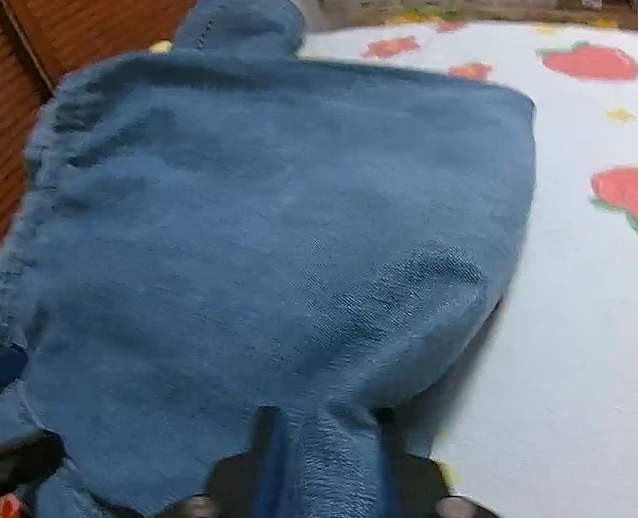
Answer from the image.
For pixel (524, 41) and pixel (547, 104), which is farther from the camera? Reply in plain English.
pixel (524, 41)
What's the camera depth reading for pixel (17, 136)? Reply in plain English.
Close to 27.6 inches.
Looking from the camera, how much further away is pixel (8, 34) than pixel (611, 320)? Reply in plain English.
Around 19.2 inches deeper.
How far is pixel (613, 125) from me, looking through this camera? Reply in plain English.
8.7 inches from the camera.
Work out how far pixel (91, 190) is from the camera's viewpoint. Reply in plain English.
Around 8.8 inches.
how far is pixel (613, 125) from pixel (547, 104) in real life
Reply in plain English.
Just about 1.7 inches.
